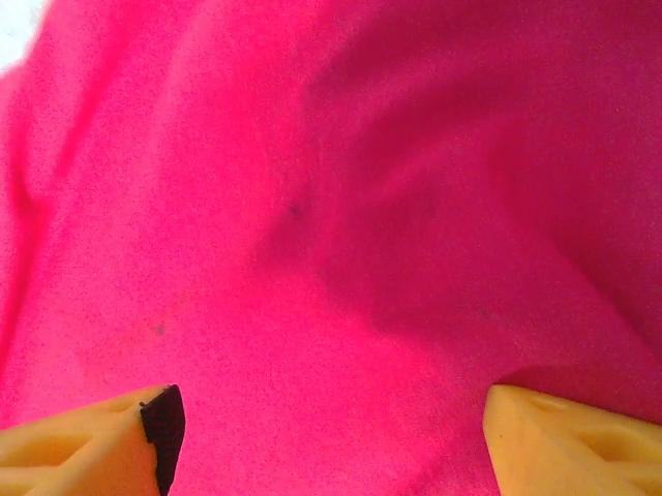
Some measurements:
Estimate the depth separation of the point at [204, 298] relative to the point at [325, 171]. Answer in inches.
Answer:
I'd say 1.0 inches.
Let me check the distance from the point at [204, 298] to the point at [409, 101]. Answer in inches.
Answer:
Just about 3.5 inches.
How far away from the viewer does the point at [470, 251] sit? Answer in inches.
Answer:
3.7 inches, roughly.
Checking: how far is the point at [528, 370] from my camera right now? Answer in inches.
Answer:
3.4 inches from the camera.
